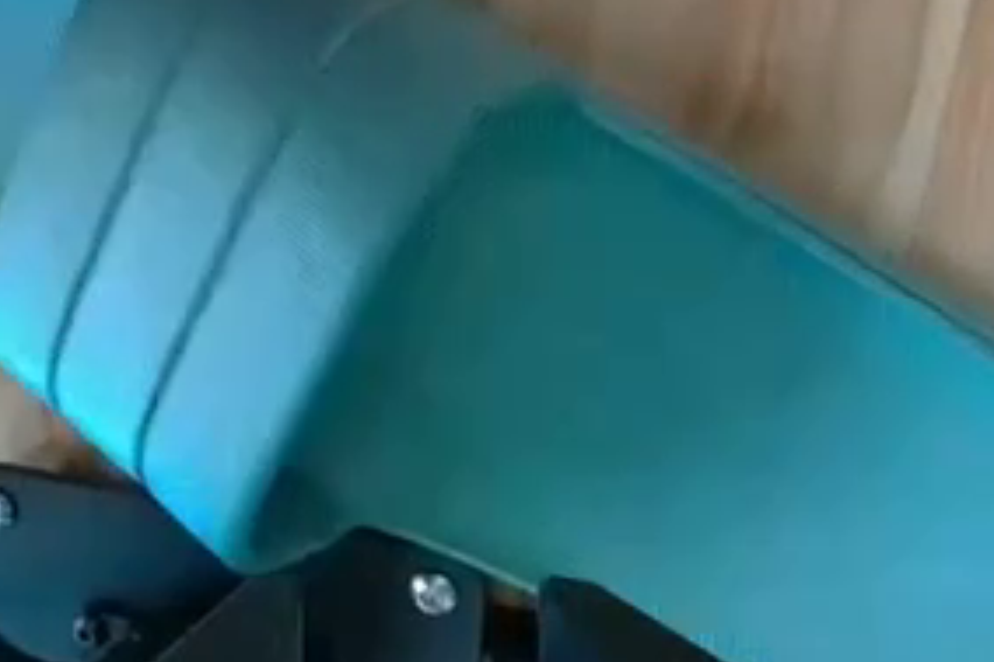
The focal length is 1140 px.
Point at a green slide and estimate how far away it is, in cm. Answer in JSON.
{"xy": [320, 267], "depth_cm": 17.7}
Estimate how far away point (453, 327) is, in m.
0.215
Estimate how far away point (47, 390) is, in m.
0.213
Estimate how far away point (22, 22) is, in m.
0.219
